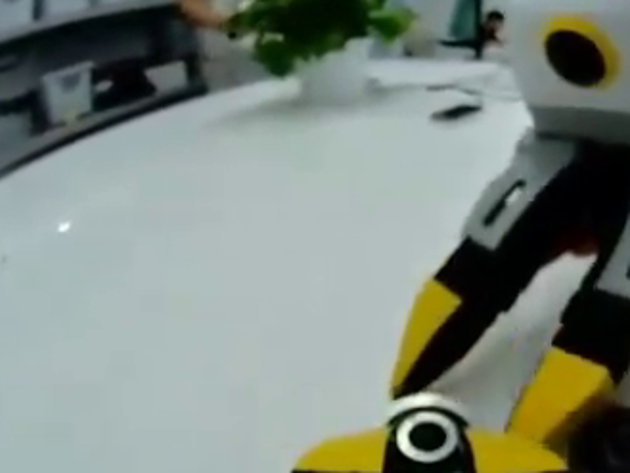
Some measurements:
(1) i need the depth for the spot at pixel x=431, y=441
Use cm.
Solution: 11.3 cm
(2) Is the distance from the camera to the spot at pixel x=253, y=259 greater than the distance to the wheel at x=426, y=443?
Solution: yes
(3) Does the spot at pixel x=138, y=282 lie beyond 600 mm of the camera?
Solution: no
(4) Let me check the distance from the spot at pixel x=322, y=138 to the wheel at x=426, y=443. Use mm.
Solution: 463 mm
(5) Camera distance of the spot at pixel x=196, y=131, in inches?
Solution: 27.8 in
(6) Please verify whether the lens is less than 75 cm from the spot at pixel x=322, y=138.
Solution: yes
